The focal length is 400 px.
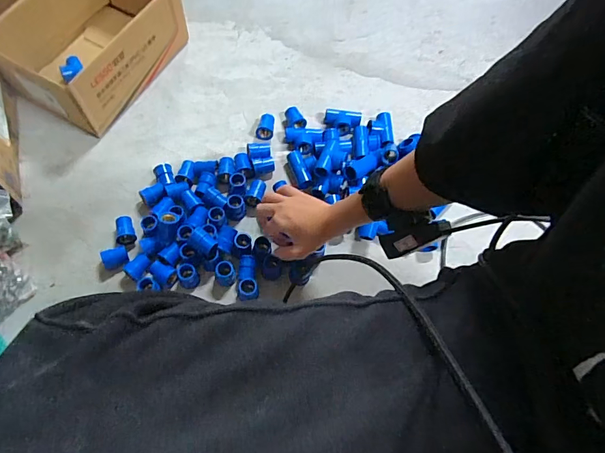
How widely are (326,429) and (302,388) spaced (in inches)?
0.76

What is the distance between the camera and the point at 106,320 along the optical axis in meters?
0.157

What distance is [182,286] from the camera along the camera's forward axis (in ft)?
1.893

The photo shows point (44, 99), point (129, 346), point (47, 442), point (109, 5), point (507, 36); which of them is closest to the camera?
point (47, 442)

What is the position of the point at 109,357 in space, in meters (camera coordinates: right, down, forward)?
(-0.075, 0.051, 0.142)

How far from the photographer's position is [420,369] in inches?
7.93

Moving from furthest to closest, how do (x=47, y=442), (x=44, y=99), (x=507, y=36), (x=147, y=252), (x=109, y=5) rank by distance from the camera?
(x=507, y=36) → (x=109, y=5) → (x=44, y=99) → (x=147, y=252) → (x=47, y=442)

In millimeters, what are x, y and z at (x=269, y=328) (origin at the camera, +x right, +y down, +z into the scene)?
(-16, 49, 186)

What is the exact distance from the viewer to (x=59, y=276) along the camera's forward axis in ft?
1.843

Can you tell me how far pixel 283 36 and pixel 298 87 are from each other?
154mm

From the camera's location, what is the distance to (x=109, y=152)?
0.676 m

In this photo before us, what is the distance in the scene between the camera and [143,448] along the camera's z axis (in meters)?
0.128

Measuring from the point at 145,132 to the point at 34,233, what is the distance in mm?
264

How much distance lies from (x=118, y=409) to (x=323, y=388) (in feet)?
0.276

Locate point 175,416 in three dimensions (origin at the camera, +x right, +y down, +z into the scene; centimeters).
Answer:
(-4.7, 7.0, 13.6)

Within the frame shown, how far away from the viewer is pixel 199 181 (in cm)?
65.1

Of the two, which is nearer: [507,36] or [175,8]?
[175,8]

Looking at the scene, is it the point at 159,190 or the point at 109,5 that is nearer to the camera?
the point at 159,190

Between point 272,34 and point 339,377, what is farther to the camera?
point 272,34

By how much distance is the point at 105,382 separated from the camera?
134 mm

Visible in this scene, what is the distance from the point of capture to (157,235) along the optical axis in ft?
1.941

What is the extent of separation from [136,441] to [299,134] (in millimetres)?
634

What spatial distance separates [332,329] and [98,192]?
57.5 centimetres
